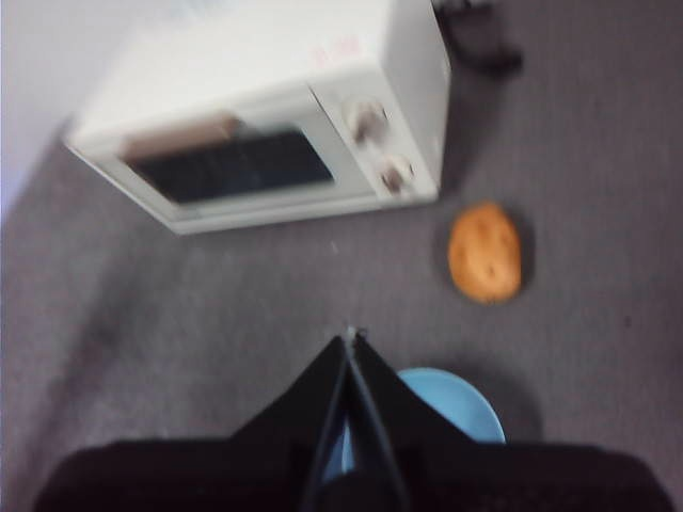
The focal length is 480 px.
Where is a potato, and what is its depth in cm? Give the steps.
Position in the image: (485, 251)
Endpoints: (482, 204), (486, 302)
Apparent size = sqrt((486 - 482)**2 + (302 - 204)**2) = 98 px
Real size ~ 8.9 cm
Depth = focal length * real size / apparent size = 480 * 8.9 / 98 = 43.6 cm
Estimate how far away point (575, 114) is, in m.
0.50
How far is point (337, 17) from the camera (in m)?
0.41
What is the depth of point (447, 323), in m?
0.45
